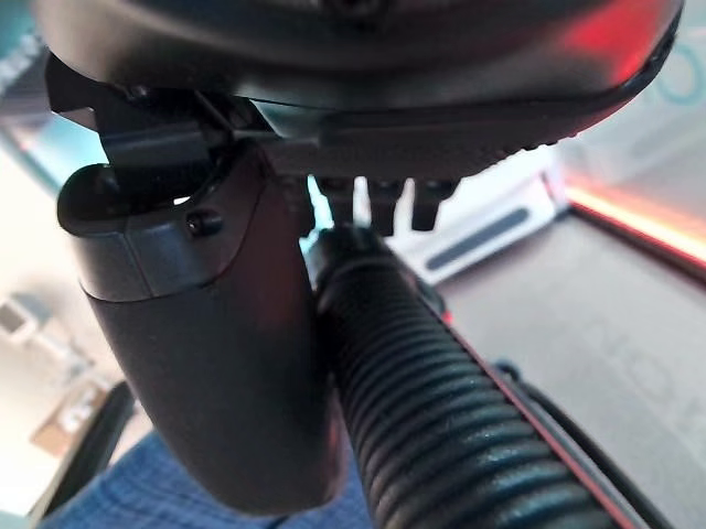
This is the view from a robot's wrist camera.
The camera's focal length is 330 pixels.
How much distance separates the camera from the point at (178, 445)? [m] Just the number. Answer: 0.072
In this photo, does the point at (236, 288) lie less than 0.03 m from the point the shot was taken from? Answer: no
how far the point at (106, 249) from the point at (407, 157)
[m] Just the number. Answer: 0.058
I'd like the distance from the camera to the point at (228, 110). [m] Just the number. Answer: 0.060
